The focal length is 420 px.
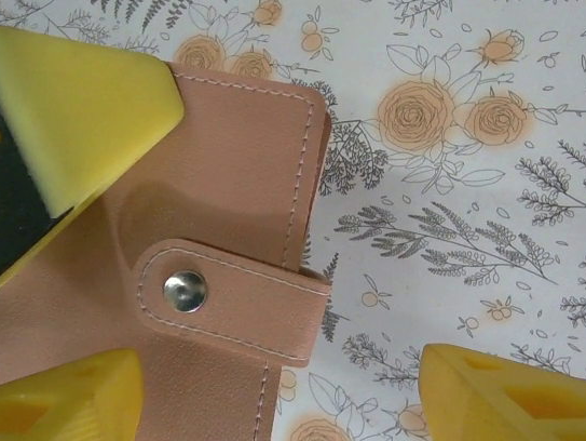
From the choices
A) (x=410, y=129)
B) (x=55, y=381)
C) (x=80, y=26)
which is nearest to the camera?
(x=55, y=381)

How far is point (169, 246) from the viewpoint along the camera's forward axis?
9.3cm

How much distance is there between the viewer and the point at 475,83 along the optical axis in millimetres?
225

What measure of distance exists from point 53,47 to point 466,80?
0.210 metres

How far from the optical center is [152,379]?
9.9 centimetres

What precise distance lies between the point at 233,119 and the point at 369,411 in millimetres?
191

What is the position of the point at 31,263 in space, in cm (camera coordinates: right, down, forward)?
(-6.3, 1.0, 9.9)

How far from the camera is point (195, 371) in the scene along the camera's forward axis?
0.098 m

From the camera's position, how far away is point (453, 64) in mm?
229

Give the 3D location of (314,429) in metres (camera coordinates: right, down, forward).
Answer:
(0.012, 0.117, 0.239)

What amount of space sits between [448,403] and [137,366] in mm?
65

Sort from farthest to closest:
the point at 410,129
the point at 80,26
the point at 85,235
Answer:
the point at 80,26, the point at 410,129, the point at 85,235

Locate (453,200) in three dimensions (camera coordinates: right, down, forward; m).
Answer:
(0.085, -0.011, 0.225)

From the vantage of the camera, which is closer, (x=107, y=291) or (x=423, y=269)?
(x=107, y=291)

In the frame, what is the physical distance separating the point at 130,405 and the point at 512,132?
0.702 feet

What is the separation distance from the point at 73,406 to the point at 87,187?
37 mm

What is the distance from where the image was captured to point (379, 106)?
0.788ft

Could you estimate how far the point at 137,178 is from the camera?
3.85 inches

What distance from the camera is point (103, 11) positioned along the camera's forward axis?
31.0cm

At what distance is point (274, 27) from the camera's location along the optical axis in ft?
0.866

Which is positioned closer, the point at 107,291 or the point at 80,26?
the point at 107,291

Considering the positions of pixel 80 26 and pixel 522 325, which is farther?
pixel 80 26

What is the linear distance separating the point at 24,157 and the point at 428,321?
0.670 ft
